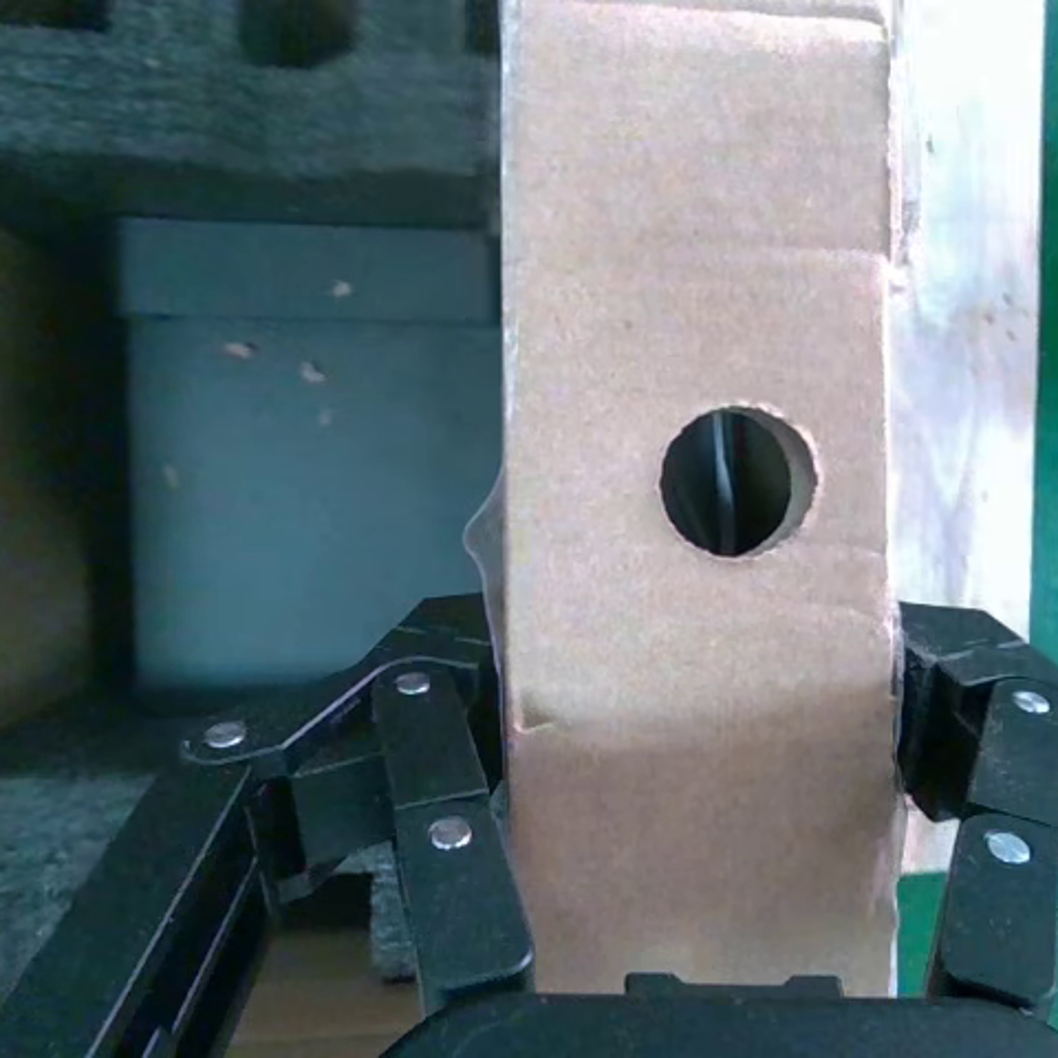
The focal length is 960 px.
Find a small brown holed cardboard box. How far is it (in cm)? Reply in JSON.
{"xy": [697, 188], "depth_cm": 11.7}
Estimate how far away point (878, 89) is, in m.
0.119
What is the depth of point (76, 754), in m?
0.360
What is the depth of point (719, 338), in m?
0.118
